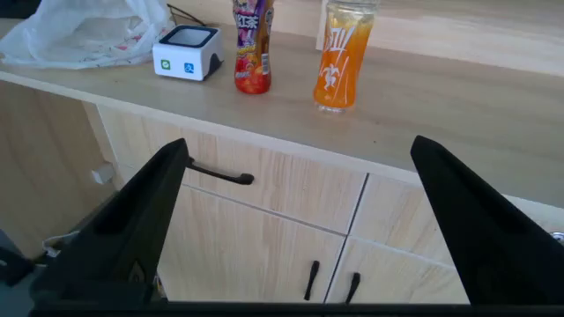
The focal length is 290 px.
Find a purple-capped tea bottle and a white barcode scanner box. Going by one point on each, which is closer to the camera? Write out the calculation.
Purple-capped tea bottle: at (251, 46), depth ~ 44.6 cm
White barcode scanner box: at (186, 52), depth ~ 50.2 cm
Comparison: 44.6 < 50.2
Answer: purple-capped tea bottle
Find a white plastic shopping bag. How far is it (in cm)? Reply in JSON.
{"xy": [85, 35], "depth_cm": 68.9}
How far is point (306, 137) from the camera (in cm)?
40.7
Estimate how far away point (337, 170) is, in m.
0.395
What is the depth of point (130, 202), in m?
0.083
